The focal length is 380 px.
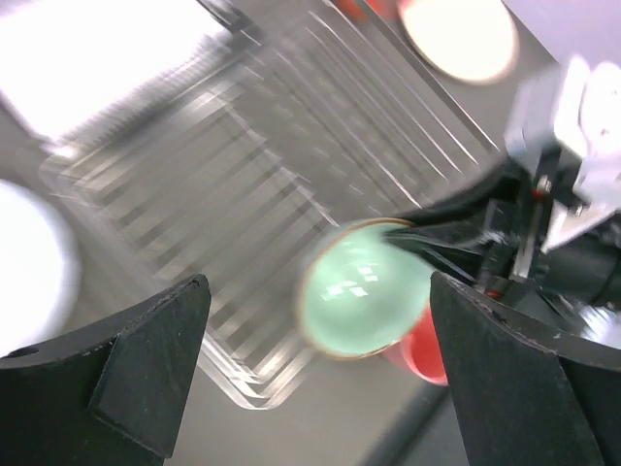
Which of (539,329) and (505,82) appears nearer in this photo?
(539,329)

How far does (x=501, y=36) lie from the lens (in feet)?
2.106

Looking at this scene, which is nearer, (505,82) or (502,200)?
(502,200)

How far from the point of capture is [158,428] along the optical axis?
10.4 cm

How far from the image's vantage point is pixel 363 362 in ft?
1.558

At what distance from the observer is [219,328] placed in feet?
1.448

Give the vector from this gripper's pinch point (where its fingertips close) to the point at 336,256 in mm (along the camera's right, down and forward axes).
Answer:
(15, -2, 136)

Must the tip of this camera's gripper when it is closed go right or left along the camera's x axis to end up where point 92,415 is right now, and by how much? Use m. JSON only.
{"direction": "left", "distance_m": 0.045}

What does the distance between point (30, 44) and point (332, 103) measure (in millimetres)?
380

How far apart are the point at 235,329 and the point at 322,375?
120 mm

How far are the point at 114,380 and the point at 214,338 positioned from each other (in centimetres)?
37.4

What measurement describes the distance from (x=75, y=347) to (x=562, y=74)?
0.611ft

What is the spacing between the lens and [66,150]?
1.418ft

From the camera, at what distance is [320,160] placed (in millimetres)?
517

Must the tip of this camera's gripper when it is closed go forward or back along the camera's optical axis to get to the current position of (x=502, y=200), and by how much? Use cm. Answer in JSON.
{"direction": "forward", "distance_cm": 6.9}

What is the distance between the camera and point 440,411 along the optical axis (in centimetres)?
48.9

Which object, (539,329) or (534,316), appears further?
(534,316)

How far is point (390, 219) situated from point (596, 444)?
0.226 m

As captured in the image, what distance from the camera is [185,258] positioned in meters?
0.448

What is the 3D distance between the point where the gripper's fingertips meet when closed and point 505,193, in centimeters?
13.4

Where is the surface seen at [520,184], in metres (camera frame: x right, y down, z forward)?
(0.111, -0.026, 0.204)

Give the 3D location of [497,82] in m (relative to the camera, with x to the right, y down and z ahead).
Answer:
(0.303, -0.253, 0.627)

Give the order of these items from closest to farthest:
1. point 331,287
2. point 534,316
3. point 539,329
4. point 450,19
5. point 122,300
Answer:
point 539,329, point 331,287, point 122,300, point 534,316, point 450,19

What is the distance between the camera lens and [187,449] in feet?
1.338

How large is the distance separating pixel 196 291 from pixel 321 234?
0.365 meters

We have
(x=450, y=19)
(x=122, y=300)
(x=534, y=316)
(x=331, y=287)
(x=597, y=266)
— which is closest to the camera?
(x=597, y=266)

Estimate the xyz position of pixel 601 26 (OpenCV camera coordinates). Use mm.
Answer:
(472, -342, 621)
